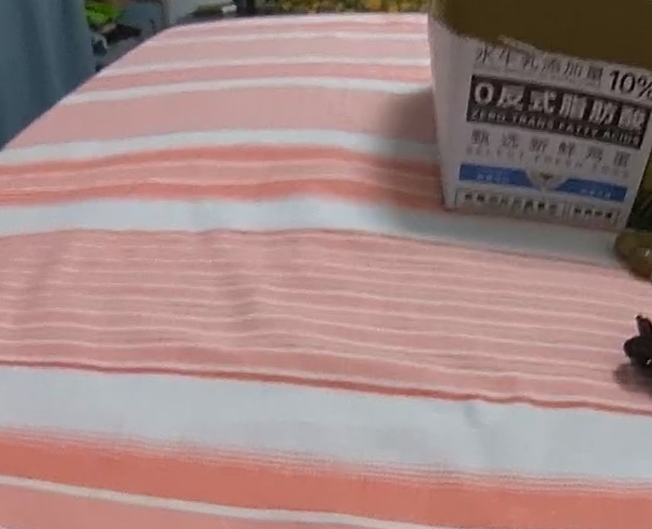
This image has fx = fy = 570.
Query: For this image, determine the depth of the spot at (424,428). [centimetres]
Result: 15.4 centimetres
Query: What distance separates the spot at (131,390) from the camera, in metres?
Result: 0.171 metres
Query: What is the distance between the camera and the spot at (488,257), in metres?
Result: 0.224 metres
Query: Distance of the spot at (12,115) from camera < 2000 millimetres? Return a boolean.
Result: True
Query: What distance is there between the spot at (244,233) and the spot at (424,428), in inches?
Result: 4.8 inches
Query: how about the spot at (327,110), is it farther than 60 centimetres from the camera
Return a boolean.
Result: False
